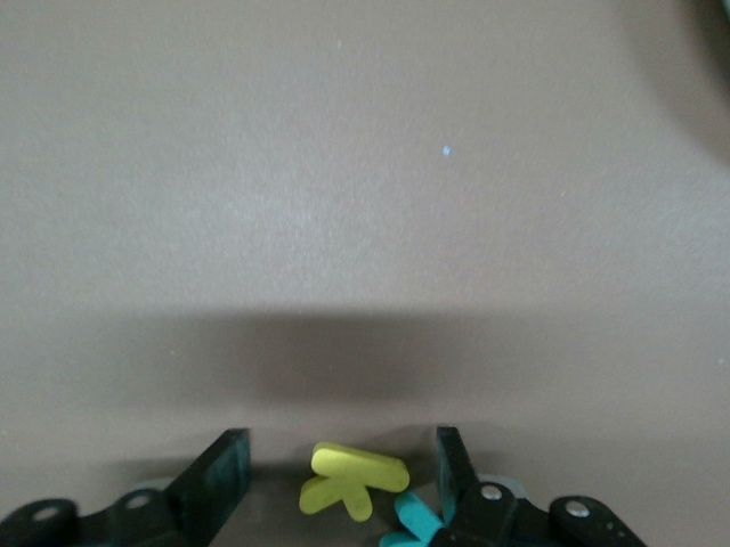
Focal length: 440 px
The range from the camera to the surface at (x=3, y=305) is 0.140 m.
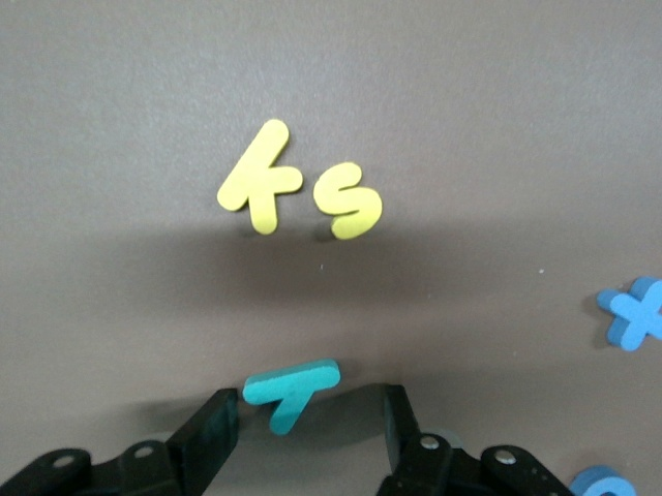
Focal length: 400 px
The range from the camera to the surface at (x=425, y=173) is 0.144 m.
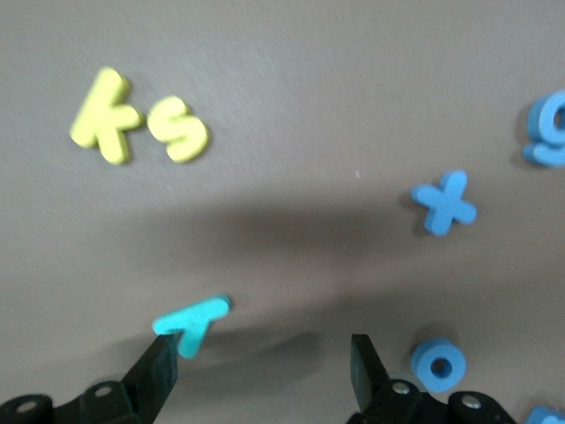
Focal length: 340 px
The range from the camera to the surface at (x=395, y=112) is 0.156 m.
